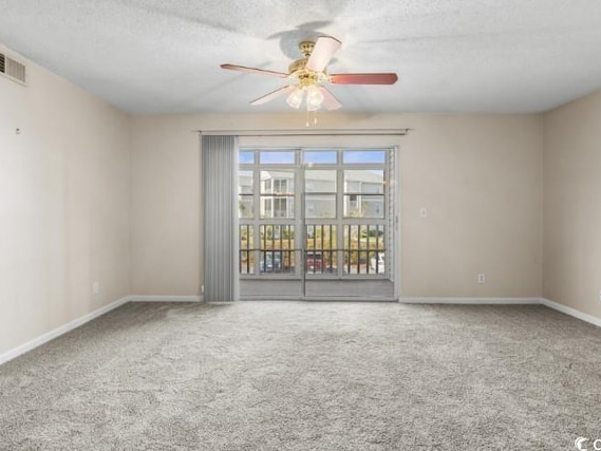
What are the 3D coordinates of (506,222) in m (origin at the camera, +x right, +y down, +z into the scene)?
(2.70, -0.04, 4.88)

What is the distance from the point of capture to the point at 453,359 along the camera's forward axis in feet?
9.72

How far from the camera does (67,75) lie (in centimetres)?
356

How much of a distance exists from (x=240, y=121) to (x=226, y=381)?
341cm

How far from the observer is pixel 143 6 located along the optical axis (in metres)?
2.37

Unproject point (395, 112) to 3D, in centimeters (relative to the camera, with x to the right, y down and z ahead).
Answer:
(124, -148, 484)

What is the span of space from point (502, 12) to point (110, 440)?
3424 mm

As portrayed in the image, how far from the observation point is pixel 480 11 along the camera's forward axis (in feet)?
7.92

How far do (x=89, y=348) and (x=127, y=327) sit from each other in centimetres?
59

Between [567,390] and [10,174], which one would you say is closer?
[567,390]

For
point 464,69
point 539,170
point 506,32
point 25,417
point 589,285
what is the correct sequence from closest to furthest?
1. point 25,417
2. point 506,32
3. point 464,69
4. point 589,285
5. point 539,170

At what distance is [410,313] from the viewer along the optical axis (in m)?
4.41

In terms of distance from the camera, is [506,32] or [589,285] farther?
[589,285]

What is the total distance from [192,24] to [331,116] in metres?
2.51

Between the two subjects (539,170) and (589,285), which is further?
(539,170)

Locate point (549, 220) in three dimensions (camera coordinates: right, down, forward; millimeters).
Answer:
(3163, -67, 4722)

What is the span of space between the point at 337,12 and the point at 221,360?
2670 mm

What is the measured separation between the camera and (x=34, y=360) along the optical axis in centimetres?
293

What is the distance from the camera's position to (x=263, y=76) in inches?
140

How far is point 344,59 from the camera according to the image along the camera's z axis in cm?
318

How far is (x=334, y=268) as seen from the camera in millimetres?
5930

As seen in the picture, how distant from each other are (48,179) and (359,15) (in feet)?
10.1

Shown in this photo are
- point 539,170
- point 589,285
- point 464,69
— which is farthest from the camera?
point 539,170
